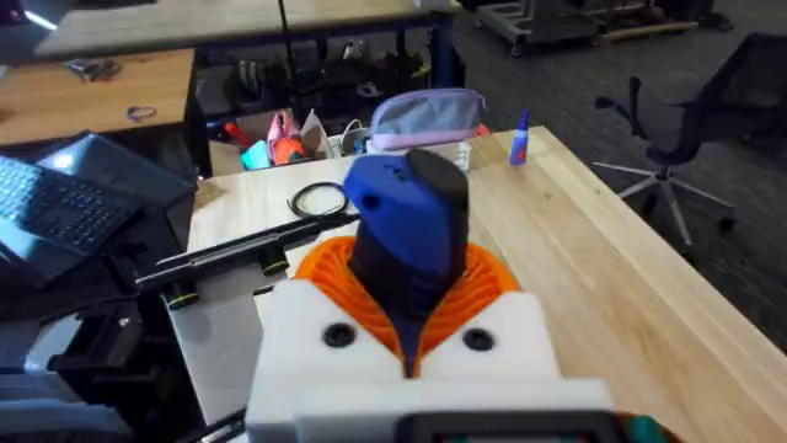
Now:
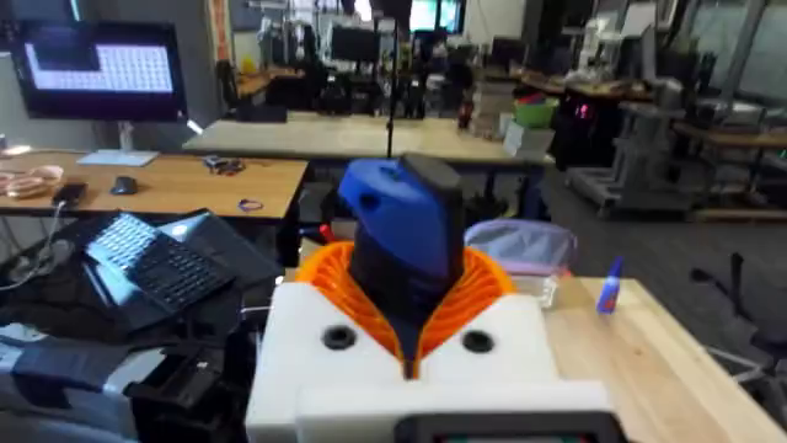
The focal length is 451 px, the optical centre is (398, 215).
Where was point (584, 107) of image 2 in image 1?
out of view
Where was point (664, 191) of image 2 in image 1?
[571, 18]
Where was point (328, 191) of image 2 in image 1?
[229, 74]
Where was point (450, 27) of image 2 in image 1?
out of view
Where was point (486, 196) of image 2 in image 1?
[399, 54]
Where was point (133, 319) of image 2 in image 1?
[45, 270]
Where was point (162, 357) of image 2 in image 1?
[79, 322]
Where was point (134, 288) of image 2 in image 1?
[34, 237]
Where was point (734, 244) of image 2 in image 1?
[635, 62]
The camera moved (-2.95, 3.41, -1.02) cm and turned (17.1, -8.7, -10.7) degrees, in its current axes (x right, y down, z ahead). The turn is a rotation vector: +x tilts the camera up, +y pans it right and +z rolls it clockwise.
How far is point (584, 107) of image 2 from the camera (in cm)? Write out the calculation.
In image 1: out of view, so can't triangulate
Depth: about 401.3 cm
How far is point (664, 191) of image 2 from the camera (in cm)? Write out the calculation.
In image 1: (571, 18)
Lens distortion: small
Corrected for the turn = (571, 18) rotated by (-17.1, 8.7, 10.7) degrees = (661, 195)
Shift in y = 195 - 191 = 4 px, too small to triangulate
Depth: about 364.7 cm
